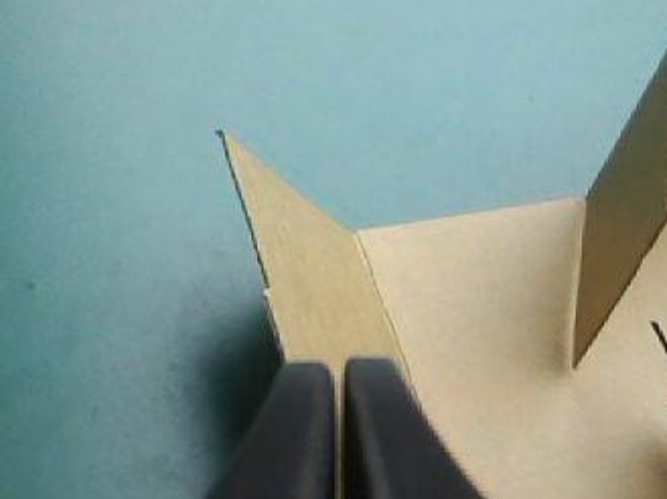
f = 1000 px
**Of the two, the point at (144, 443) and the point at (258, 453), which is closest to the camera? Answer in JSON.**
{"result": "point at (258, 453)"}

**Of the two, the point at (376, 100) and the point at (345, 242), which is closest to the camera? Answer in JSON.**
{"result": "point at (345, 242)"}

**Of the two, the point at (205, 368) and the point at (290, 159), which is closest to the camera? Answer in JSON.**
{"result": "point at (205, 368)"}

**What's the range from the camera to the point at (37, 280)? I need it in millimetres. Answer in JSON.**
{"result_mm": 362}

